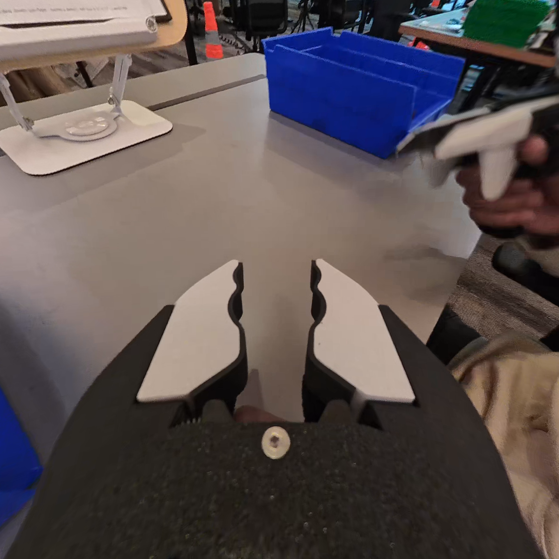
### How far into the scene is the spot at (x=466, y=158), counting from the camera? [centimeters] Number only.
22.2

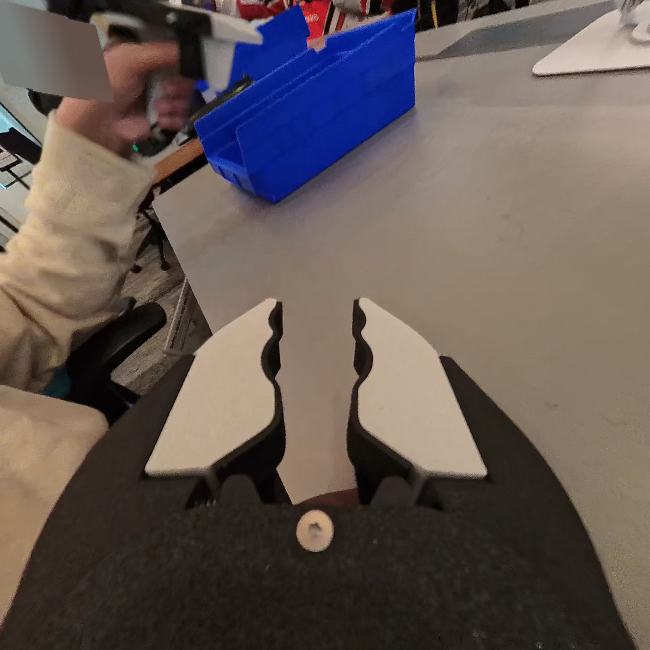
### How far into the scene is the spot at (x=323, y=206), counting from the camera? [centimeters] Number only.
36.1

